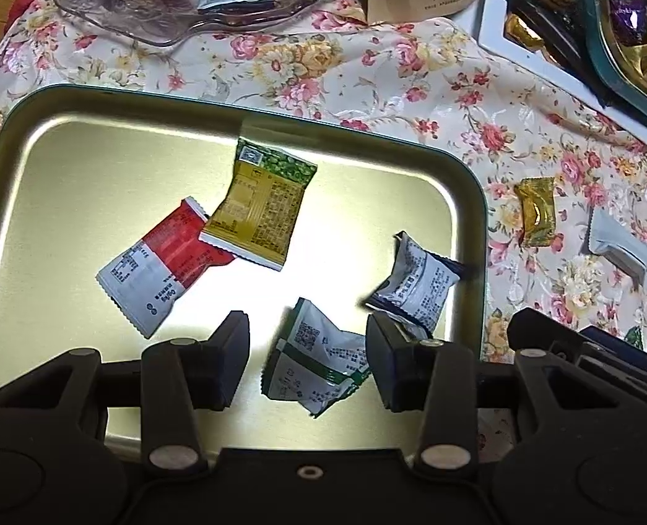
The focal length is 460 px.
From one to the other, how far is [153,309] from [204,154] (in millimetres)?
100

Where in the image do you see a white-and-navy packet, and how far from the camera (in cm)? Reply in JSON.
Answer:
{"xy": [419, 284], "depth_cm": 26.9}

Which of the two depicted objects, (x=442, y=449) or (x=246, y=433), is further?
(x=246, y=433)

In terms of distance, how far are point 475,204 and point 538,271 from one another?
0.081 meters

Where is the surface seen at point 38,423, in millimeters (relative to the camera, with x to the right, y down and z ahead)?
(-46, 28, 63)

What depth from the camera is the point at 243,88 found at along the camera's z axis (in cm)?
27.9

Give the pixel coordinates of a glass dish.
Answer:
(159, 9)

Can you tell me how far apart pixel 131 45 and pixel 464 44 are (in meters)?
0.239

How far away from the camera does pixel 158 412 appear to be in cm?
7.4

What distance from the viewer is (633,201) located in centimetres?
34.7

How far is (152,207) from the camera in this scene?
26.3 centimetres

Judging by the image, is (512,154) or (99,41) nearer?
(99,41)

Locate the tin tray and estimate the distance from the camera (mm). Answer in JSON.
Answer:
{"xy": [72, 157], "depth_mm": 255}

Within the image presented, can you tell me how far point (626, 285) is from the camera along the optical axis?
1.089 feet

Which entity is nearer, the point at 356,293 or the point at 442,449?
the point at 442,449

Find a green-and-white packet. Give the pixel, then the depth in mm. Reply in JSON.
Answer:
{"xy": [317, 365], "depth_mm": 257}

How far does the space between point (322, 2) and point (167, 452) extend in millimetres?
318

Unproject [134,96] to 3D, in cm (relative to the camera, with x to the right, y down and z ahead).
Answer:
(-11.4, -9.8, 24.8)

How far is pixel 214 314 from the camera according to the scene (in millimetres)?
264

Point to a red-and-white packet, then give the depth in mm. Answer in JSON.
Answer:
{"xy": [159, 266], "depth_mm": 250}

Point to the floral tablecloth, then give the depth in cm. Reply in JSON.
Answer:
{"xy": [369, 77], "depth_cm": 29.4}

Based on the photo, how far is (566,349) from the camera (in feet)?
0.463

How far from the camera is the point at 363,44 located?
280 mm
